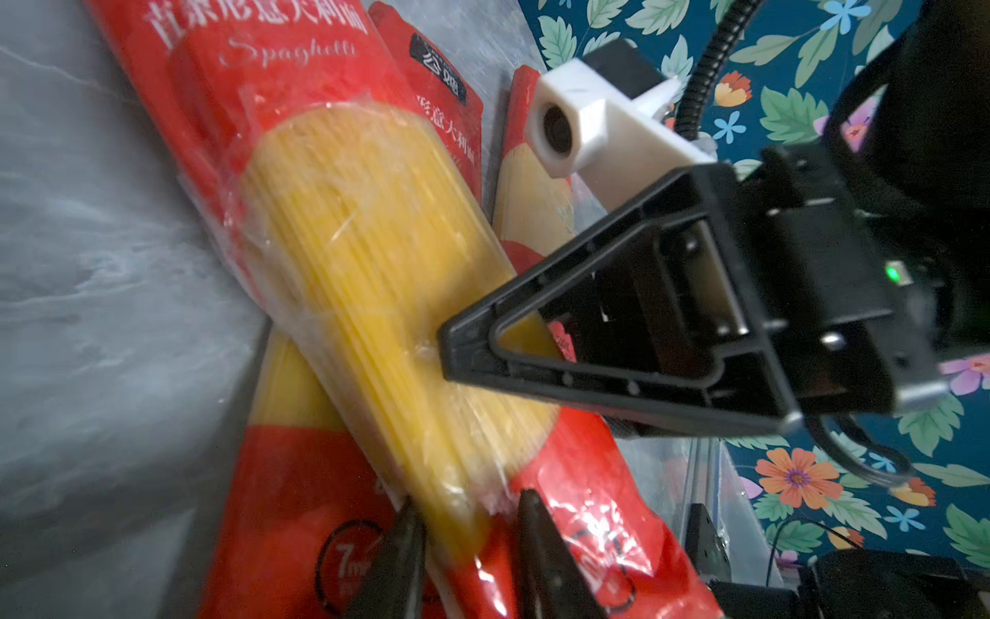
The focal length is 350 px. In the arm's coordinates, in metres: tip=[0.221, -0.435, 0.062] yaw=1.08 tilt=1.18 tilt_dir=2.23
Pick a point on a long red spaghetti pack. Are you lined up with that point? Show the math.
Long red spaghetti pack: pixel (348, 226)
Where the gripper would land if lowered straight down: (472, 513)
Gap right in the image ≈ -0.051 m
Gap up in the image ≈ 0.060 m
Image right, in the arm's axes = (cos(yaw), sin(yaw)) = (cos(1.08), sin(1.08)) = (0.471, 0.882)
Image up, in the arm's axes = (-sin(yaw), cos(yaw)) = (-0.882, 0.471)
Move = gap right × image right + gap up × image up = -0.051 × (0.471, 0.882) + 0.060 × (-0.882, 0.471) = (-0.077, -0.017) m
Target = tip + move = (0.221, -0.435) + (-0.077, -0.017) = (0.144, -0.452) m
Distance to move = √((-0.077)² + (-0.017)²) = 0.079 m
Lined up (within 0.02 m)? 0.079 ≥ 0.02, so no
